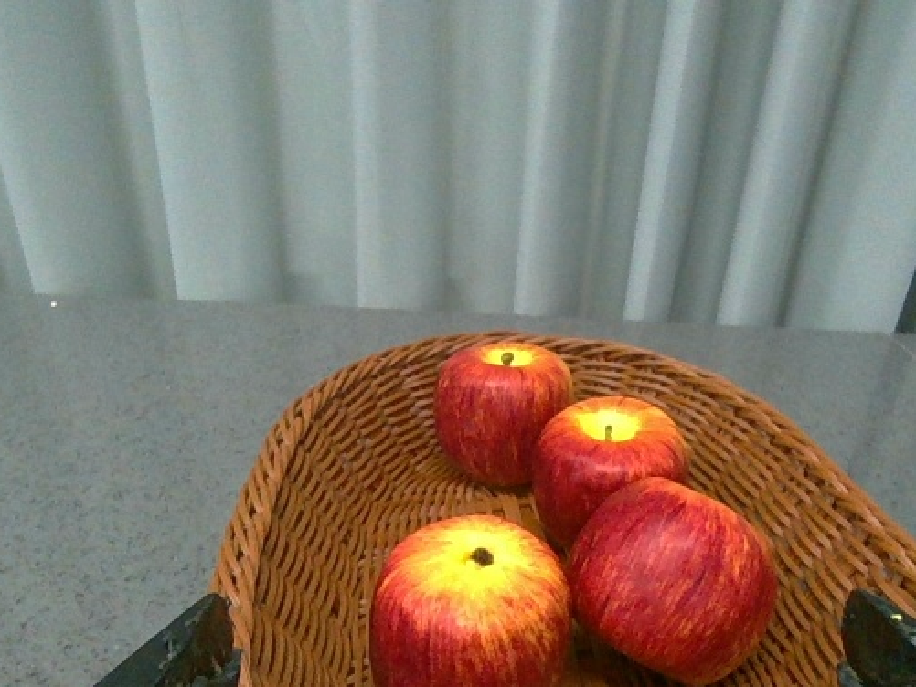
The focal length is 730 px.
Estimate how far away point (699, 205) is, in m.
0.636
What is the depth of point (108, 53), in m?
0.607
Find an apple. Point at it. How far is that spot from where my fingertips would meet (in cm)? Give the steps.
Where the fingertips would meet: pixel (532, 581), depth ≈ 10.2 cm
Apple: pixel (472, 603), depth ≈ 22.1 cm
Ahead = object depth − fingertip depth = 22.1 − 10.2 = 11.9 cm
Right of the fingertips ≈ -0.6 cm
Down from the fingertips ≈ 2.8 cm
Straight-line distance = √(ahead² + right² + down²) = √(11.9² + (-0.6)² + 2.8²) = 12.2 cm
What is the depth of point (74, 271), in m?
0.662
